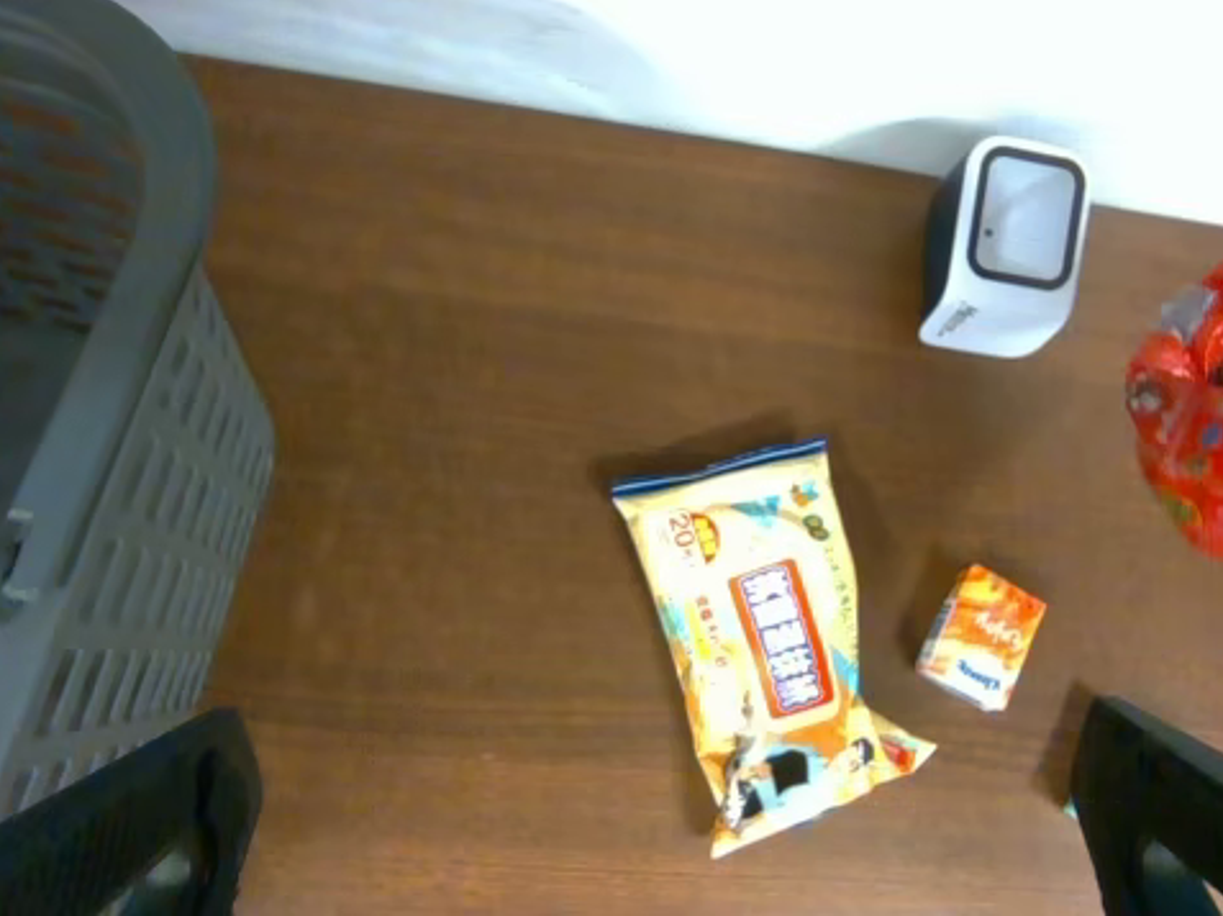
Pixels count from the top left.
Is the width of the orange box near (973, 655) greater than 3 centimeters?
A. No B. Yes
B
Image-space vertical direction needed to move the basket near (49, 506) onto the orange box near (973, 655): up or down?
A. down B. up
A
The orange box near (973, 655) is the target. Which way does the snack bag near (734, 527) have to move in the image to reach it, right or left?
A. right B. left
A
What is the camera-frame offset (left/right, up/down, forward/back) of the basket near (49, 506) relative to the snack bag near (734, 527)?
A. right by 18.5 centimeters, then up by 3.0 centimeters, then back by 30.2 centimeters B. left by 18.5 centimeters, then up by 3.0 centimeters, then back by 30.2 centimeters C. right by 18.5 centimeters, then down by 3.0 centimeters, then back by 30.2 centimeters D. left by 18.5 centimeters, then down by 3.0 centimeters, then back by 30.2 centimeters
B
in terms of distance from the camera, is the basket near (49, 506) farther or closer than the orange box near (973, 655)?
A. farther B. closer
B
